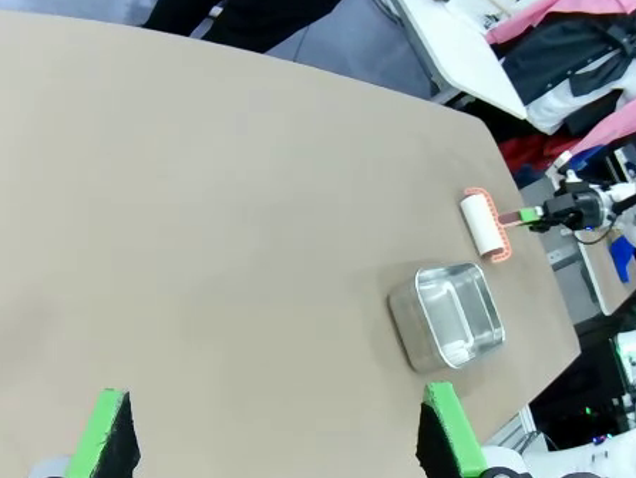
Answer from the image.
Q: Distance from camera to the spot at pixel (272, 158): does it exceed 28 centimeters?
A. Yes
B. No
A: A. Yes
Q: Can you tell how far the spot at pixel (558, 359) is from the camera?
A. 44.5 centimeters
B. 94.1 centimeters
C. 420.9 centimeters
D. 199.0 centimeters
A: B. 94.1 centimeters
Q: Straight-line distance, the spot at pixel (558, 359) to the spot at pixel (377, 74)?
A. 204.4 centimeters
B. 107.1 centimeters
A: A. 204.4 centimeters
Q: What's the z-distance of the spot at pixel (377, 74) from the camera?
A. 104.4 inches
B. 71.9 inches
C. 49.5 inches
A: A. 104.4 inches
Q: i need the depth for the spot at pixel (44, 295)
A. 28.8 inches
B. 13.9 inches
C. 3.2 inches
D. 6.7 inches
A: B. 13.9 inches
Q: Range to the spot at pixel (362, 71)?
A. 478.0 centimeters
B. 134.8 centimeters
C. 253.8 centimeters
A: C. 253.8 centimeters
